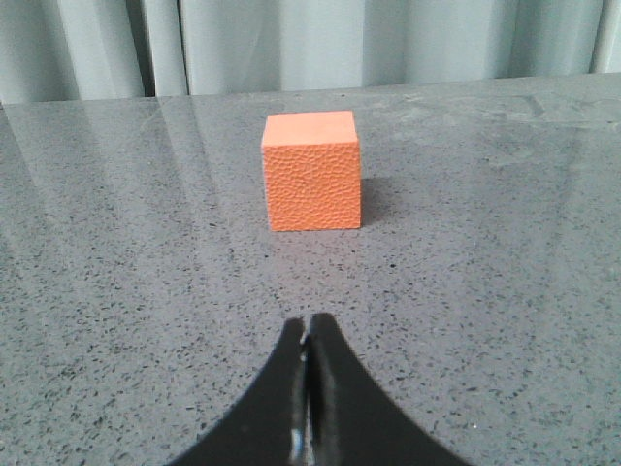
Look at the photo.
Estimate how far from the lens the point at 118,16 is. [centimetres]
59.6
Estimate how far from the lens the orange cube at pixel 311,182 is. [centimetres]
29.3
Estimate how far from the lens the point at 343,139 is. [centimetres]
28.4
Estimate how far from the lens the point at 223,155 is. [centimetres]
43.9
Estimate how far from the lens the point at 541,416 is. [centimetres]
18.1
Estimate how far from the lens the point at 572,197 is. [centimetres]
33.0
